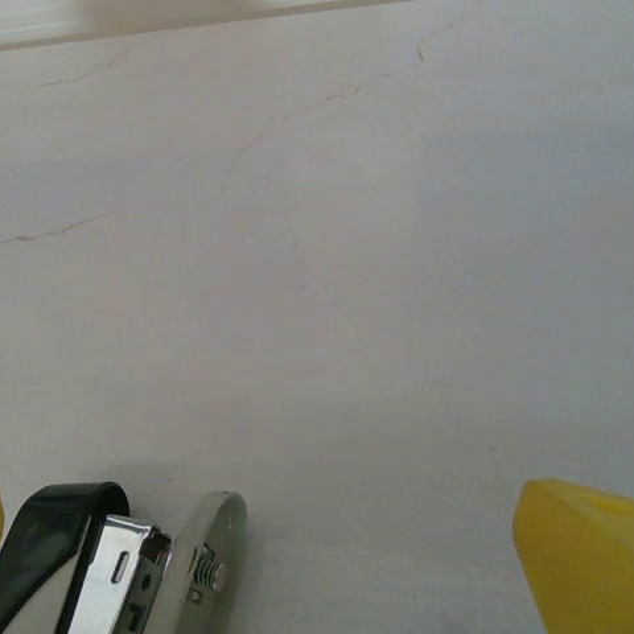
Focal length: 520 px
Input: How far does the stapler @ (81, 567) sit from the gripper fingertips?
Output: 70 mm
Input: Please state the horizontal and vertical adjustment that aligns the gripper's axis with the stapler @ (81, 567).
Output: left 46 mm; down 48 mm
